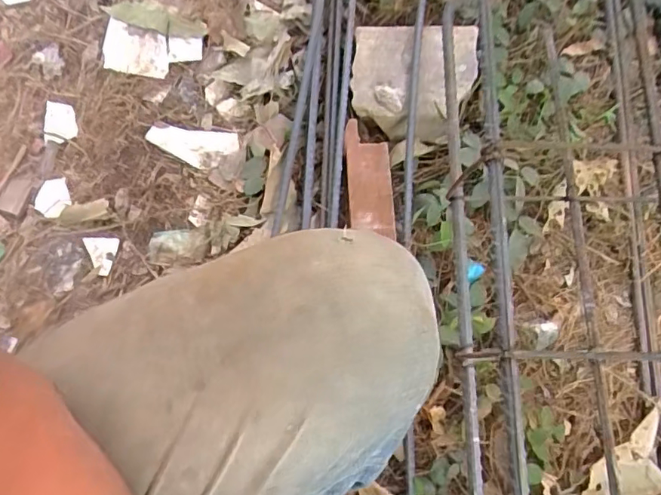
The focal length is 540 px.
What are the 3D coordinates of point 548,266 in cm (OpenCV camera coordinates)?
(27.3, 2.4, 68.0)

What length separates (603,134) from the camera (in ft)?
2.405

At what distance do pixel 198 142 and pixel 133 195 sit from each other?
10.8cm

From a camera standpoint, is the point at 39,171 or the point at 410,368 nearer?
the point at 410,368

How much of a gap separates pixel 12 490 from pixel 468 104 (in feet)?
2.148

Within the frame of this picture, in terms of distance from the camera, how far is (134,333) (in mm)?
263

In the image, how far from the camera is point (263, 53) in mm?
746

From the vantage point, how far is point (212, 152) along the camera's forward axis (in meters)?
0.708

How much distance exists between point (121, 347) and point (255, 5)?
0.682 metres

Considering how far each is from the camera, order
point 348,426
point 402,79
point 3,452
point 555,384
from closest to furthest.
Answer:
point 3,452, point 348,426, point 555,384, point 402,79

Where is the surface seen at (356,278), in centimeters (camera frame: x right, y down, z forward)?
(1.2, 1.4, 24.8)

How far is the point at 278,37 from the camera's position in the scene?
0.753 metres

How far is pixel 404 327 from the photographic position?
0.247m

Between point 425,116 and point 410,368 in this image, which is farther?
point 425,116

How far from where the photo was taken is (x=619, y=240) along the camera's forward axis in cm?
67.9

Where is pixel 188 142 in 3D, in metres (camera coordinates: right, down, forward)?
(-0.186, -0.138, 0.709)

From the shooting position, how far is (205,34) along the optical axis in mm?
762

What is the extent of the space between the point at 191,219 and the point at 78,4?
370 mm

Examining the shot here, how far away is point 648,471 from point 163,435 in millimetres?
576

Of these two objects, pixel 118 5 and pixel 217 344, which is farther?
pixel 118 5

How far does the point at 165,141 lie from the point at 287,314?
52.8 centimetres

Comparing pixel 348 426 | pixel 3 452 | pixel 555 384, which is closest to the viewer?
pixel 3 452

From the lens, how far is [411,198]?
2.201 feet
